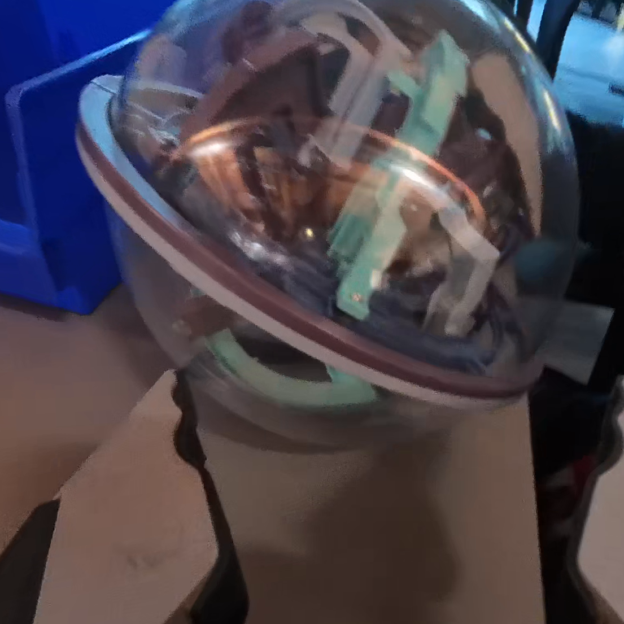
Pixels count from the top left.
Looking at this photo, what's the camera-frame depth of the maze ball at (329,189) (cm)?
10.4 cm.
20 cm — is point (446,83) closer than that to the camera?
Yes.
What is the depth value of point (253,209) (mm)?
102 mm.
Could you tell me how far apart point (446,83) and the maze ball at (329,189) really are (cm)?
3.9 cm.
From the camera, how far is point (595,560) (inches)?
2.3 in.
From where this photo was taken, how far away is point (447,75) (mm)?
113 mm.
